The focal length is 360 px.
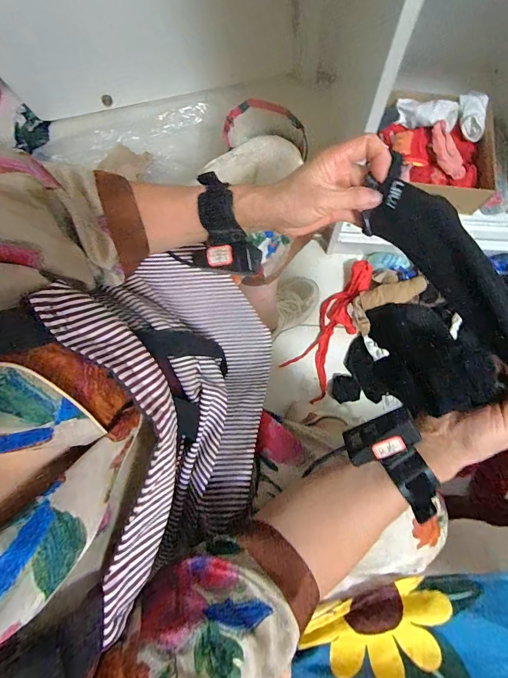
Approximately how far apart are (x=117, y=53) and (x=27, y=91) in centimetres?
29.9

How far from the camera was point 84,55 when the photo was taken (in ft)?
3.279

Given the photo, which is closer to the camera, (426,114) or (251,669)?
(251,669)

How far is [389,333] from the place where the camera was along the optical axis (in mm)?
453

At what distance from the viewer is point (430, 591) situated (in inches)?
15.60

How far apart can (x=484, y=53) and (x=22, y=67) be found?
133.2cm

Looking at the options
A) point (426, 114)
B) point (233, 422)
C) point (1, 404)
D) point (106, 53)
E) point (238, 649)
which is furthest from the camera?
point (106, 53)

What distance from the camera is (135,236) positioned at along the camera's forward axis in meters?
0.362

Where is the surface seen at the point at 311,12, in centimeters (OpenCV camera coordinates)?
(15.8, -88.4, 81.3)

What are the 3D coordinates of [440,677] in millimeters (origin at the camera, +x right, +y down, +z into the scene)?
(177, 301, 368)

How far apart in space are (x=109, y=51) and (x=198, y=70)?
266mm

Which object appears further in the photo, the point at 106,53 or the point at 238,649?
the point at 106,53

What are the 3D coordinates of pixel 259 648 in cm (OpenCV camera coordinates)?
(1.0, 23.1, 32.2)

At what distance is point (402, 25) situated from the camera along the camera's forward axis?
11.61 inches

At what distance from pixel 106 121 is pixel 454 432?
3.902 feet

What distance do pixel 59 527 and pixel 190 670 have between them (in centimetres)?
13.7

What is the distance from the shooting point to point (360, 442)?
35.1 centimetres

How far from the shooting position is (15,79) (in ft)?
3.353

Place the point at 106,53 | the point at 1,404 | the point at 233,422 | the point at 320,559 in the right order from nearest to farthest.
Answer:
the point at 1,404, the point at 320,559, the point at 233,422, the point at 106,53

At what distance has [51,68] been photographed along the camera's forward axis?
1.015m

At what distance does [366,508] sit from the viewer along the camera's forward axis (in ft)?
1.190

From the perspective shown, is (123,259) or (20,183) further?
(123,259)

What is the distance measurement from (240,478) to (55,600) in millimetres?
221
